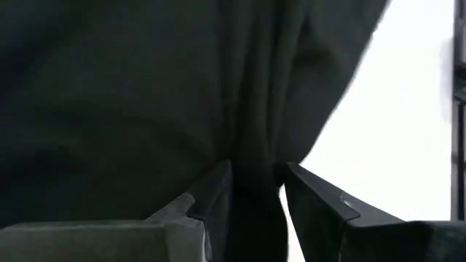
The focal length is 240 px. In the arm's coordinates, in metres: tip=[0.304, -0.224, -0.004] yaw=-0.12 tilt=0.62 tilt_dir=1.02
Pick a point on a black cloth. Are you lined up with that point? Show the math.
Black cloth: at (254, 175)
Going straight down, the gripper lands at: (252, 174)
Error right in the image ≈ 0.002 m
Error up in the image ≈ -0.001 m
Image right, in the arm's axes = (cos(yaw), sin(yaw)) = (cos(-0.12), sin(-0.12)) = (0.993, -0.120)
Image up, in the arm's axes = (-sin(yaw), cos(yaw)) = (0.120, 0.993)
Move = error right × image right + error up × image up = 0.002 × (0.993, -0.120) + (-0.001) × (0.120, 0.993) = (0.002, -0.001) m
Target = tip + move = (0.304, -0.224) + (0.002, -0.001) = (0.306, -0.225) m
Distance to move = √(0.002² + (-0.001)²) = 0.002 m
Lined up (within 0.02 m)? 0.002 < 0.02, so yes
